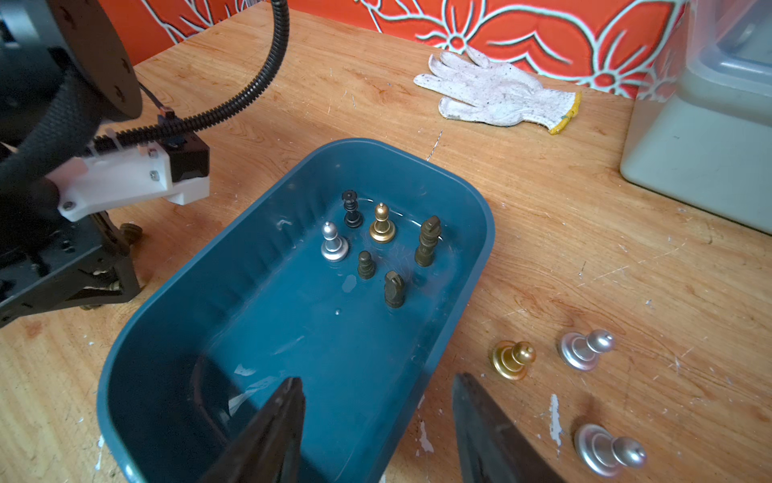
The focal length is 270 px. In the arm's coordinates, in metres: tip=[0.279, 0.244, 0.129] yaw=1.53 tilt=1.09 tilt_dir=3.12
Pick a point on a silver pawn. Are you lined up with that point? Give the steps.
Silver pawn: pixel (336, 245)
Spot straight below the gripper: (384, 417)
Offset right in the image ≈ -0.043 m
Offset up in the image ≈ 0.120 m
Image right, in the arm's axes = (cos(yaw), sin(yaw)) = (cos(1.53), sin(1.53)) = (0.041, 0.999)
Image up, in the arm's axes = (-sin(yaw), cos(yaw)) = (-0.999, 0.041)
Move = offset right × image right + offset up × image up = -0.043 × (0.041, 0.999) + 0.120 × (-0.999, 0.041) = (-0.122, -0.038) m
Target = tip + move = (0.279, 0.244) + (-0.122, -0.038) = (0.157, 0.206) m
Distance to move = √((-0.122)² + (-0.038)²) = 0.128 m
Lined up (within 0.02 m)? 0.128 ≥ 0.02, so no
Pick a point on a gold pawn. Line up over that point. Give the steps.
Gold pawn: pixel (382, 228)
Spot straight below the gripper: (384, 417)
Offset right in the image ≈ -0.002 m
Offset up in the image ≈ 0.139 m
Image right, in the arm's axes = (cos(yaw), sin(yaw)) = (cos(1.53), sin(1.53)) = (0.041, 0.999)
Image up, in the arm's axes = (-sin(yaw), cos(yaw)) = (-0.999, 0.041)
Move = offset right × image right + offset up × image up = -0.002 × (0.041, 0.999) + 0.139 × (-0.999, 0.041) = (-0.139, 0.004) m
Target = tip + move = (0.279, 0.244) + (-0.139, 0.004) = (0.140, 0.248) m
Distance to move = √((-0.139)² + 0.004²) = 0.139 m
Lined up before moving (within 0.02 m)? 0.139 ≥ 0.02, so no
